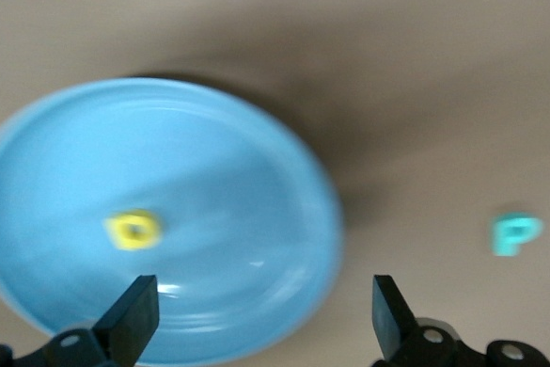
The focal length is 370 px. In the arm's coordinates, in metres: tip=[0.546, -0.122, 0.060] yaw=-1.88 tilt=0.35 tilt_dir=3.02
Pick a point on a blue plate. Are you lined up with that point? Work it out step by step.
Blue plate: at (242, 202)
Going straight down, the gripper lands at: (265, 209)
Offset right in the image: about -0.014 m
Offset up in the image: about 0.005 m
Image right, in the arm's axes = (cos(yaw), sin(yaw)) = (cos(-1.88), sin(-1.88)) = (-0.304, -0.953)
Image up, in the arm's axes = (-sin(yaw), cos(yaw)) = (0.953, -0.304)
Move = offset right * image right + offset up * image up = -0.014 * (-0.304, -0.953) + 0.005 * (0.953, -0.304) = (0.009, 0.012) m
Goal = tip + move = (0.546, -0.122) + (0.009, 0.012) = (0.555, -0.110) m
Distance to move = sqrt(0.009^2 + 0.012^2) = 0.015 m
Lined up (within 0.02 m)? 0.015 < 0.02, so yes
